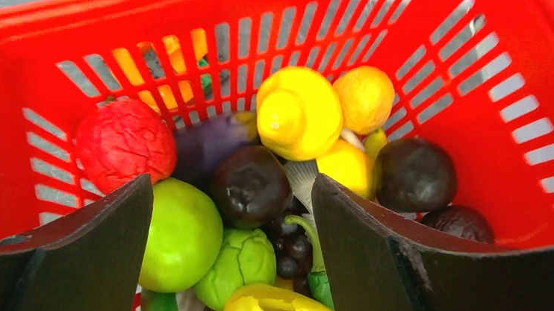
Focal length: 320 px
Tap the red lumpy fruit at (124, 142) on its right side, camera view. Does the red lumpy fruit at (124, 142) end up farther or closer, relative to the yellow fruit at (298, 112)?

farther

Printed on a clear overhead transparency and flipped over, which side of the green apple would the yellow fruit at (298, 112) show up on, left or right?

left

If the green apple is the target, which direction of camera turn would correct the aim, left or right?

left

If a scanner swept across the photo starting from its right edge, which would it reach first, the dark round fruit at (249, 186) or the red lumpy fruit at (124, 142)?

the dark round fruit

